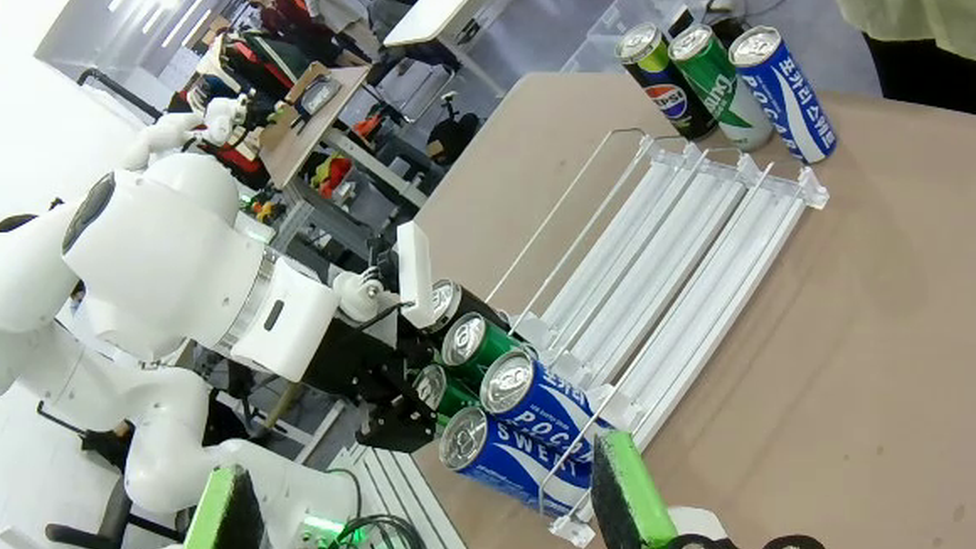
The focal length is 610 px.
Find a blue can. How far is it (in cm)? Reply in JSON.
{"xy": [527, 398], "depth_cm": 43.4}
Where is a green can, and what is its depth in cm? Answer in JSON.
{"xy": [475, 342], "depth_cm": 50.7}
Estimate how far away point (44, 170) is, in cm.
319.3
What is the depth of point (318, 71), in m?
2.743
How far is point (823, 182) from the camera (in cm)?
48.8
